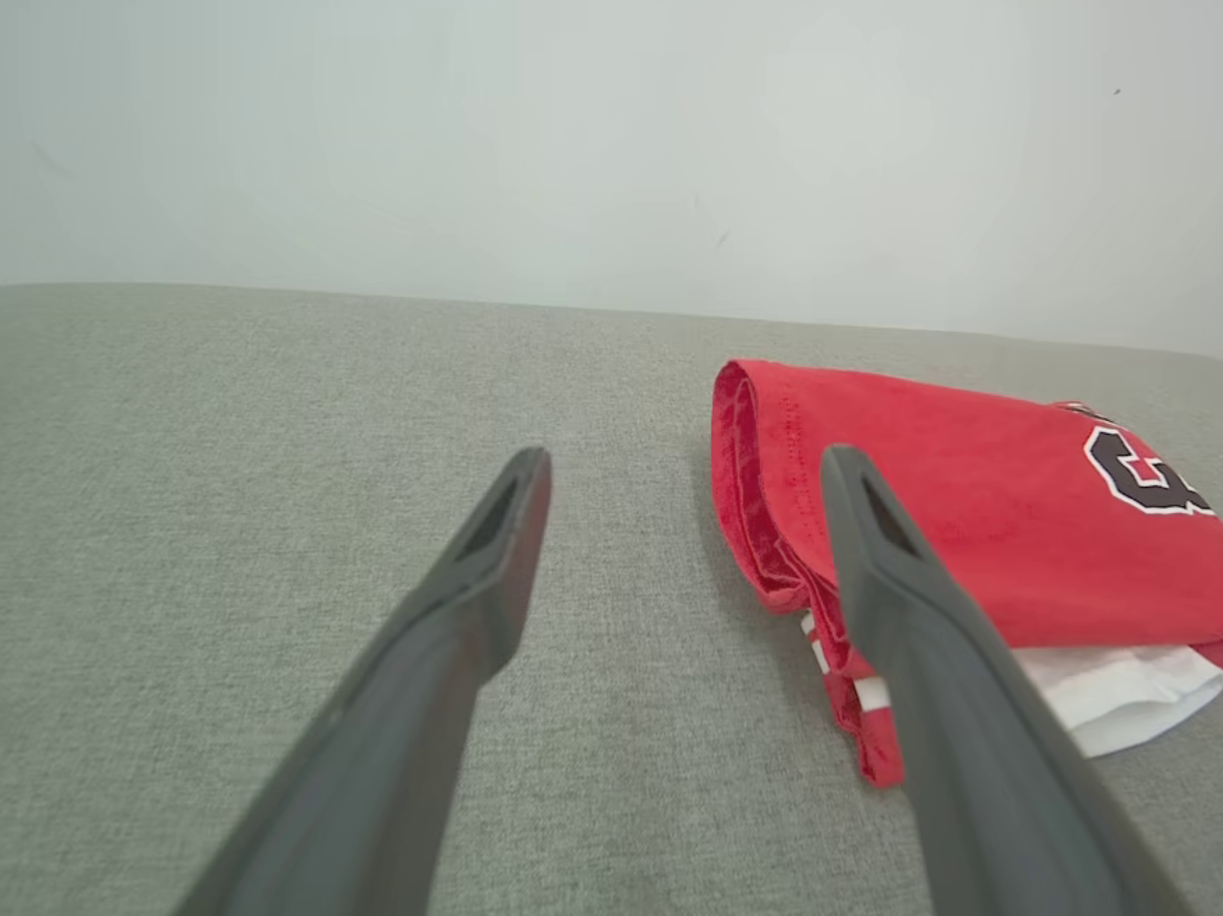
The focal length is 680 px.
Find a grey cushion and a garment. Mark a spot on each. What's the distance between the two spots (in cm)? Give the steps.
Grey cushion: pixel (128, 508), depth ≈ 23.1 cm
Garment: pixel (1089, 550), depth ≈ 23.6 cm
Offset in the image plane ≈ 33.5 cm
Depth offset = 23.6 − 23.1 = 0.5 cm
Total distance = √(offset in the image plane² + depth offset²) = √(33.5² + 0.5²) = 33.5 cm
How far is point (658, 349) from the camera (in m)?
0.395
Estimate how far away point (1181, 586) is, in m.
0.235
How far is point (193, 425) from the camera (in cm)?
27.2
